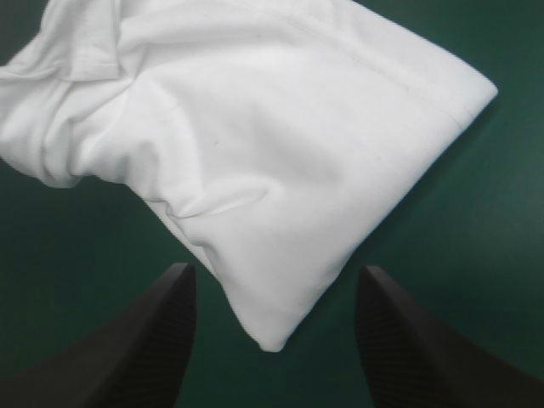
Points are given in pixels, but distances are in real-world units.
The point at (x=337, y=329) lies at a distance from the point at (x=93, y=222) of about 0.21 meters.
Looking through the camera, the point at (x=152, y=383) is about 0.08 meters away.
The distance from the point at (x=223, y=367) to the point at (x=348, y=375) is 0.07 meters.
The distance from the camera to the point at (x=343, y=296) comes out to 0.20 meters.
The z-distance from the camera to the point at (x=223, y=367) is 0.23 meters.
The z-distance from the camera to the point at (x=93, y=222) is 0.33 meters.
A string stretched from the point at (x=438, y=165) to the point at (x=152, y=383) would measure 0.15 meters.
